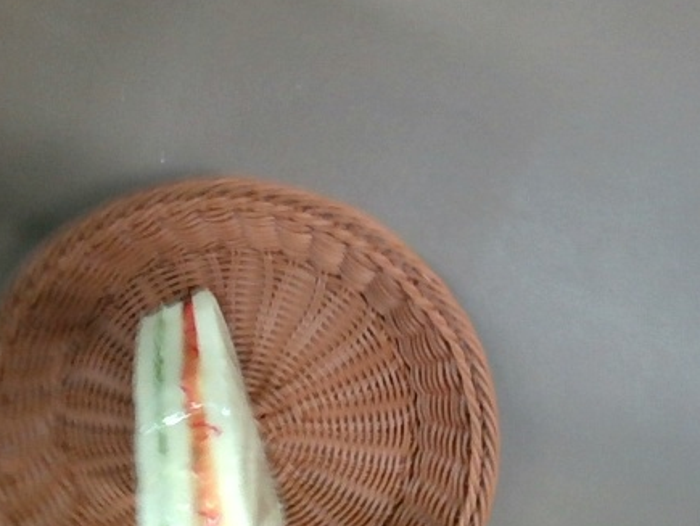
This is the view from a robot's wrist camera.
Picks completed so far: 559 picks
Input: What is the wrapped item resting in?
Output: A round woven basket
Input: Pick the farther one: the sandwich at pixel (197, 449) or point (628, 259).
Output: point (628, 259)
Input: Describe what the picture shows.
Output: A wrapped sandwich with white bread and red and green fillings sits in a round brown woven basket on a plain grey surface.
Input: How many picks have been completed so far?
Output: 559 picks
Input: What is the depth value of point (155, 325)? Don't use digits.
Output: three hundred forty-two millimetres
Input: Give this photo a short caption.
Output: Wrapped sandwich in a wicker basket
